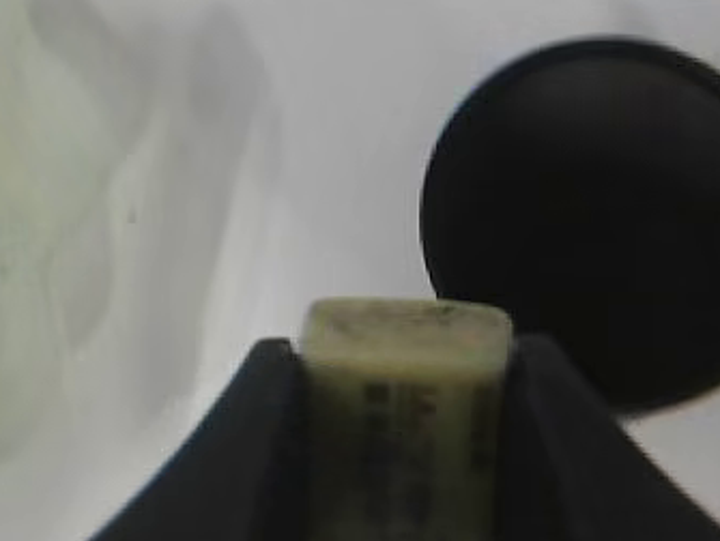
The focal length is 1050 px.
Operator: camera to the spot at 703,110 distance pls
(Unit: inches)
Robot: 9.2 inches
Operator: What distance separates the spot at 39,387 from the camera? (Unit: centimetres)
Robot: 35.6 centimetres
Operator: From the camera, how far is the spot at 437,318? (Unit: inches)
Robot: 4.4 inches
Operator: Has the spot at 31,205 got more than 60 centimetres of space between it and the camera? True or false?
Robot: false
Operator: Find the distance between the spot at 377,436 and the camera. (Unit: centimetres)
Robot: 11.0 centimetres
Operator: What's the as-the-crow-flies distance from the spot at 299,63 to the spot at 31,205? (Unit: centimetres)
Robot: 10.2 centimetres
